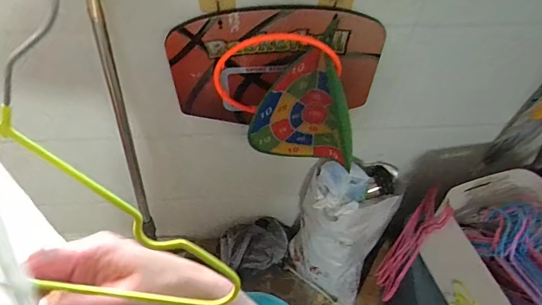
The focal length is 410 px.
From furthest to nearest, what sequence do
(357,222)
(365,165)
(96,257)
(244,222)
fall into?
(244,222) > (365,165) > (357,222) > (96,257)

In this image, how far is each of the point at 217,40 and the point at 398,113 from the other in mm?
549

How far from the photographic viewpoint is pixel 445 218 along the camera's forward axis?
0.877 metres

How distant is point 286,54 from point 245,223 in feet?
2.335

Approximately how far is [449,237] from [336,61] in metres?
0.483

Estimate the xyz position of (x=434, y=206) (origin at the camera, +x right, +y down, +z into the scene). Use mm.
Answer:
(406, 134, 1013)

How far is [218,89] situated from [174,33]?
14.1cm

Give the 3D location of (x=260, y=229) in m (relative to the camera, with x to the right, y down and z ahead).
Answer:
(-0.035, 0.251, 1.338)

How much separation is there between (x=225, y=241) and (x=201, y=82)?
674 mm

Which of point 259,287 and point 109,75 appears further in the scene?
point 259,287

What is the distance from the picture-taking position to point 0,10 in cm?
65.7

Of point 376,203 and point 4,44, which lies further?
point 376,203

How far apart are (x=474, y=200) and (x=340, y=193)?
334mm

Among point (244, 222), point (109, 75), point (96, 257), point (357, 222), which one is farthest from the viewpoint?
point (244, 222)

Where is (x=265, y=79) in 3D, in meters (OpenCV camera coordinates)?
(-0.011, -0.145, 0.815)

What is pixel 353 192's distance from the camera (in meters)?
1.032

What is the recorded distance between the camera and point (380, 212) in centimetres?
105.2

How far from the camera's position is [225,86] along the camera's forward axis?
0.814 m

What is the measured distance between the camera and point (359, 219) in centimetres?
101.3

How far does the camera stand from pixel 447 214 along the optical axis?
0.866 metres

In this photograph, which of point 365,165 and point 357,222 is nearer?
point 357,222

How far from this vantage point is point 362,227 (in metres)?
1.051

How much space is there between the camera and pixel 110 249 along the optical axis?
0.270 meters
